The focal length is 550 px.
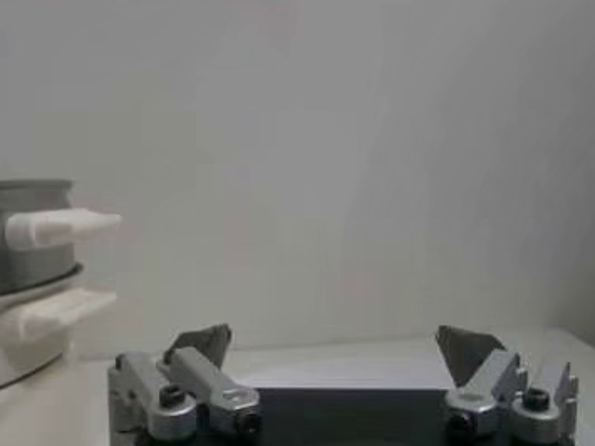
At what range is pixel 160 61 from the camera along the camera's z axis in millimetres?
677

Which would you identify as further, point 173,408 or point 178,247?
point 178,247

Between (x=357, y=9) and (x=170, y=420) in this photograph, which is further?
(x=357, y=9)

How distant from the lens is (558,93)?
2.185 feet

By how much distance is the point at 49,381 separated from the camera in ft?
1.283

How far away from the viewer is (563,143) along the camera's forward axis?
67.3 centimetres

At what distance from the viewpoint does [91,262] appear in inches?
27.77

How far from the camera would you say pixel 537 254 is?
0.687 meters

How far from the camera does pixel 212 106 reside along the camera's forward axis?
2.231 feet

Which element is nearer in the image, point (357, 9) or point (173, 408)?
point (173, 408)

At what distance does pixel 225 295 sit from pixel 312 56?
318mm

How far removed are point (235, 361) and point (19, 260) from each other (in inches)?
13.42

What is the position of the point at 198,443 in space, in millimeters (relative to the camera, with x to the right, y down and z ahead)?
(-25, 56, 142)

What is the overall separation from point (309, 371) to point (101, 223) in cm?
29.7

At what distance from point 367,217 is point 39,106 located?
434 millimetres

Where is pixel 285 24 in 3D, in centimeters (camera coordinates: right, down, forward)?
(-1.4, -24.3, 66.6)

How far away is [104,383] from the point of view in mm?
621

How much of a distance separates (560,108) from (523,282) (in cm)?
22.3

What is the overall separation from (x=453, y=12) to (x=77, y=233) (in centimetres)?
51.6

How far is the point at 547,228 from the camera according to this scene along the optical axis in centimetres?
68.4

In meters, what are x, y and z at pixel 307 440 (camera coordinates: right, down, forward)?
(0.003, 0.056, 0.143)
